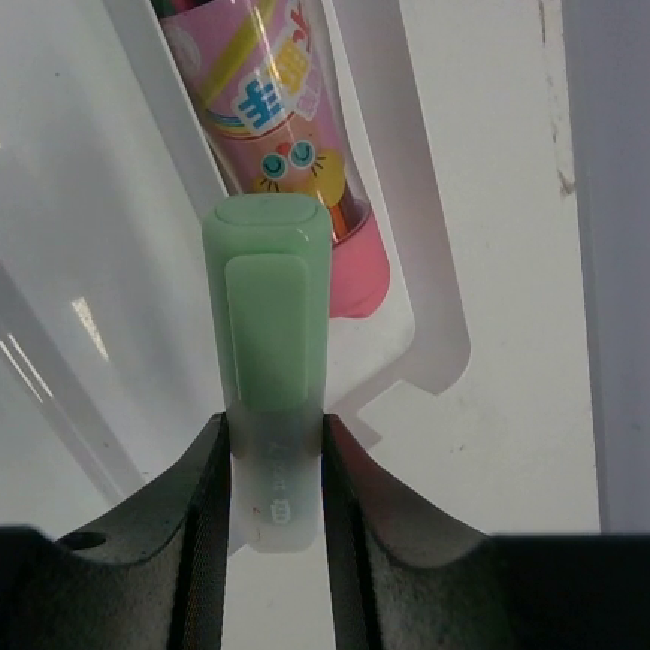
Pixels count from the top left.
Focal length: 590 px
Query: What distance separates the mint-green highlighter at pixel x=265, y=239 from the camera?
(A) 0.040 meters (B) 0.097 meters (C) 0.063 meters
Result: B
Query: The mint-green highlighter at pixel x=265, y=239: how wide?
Result: 0.021 meters
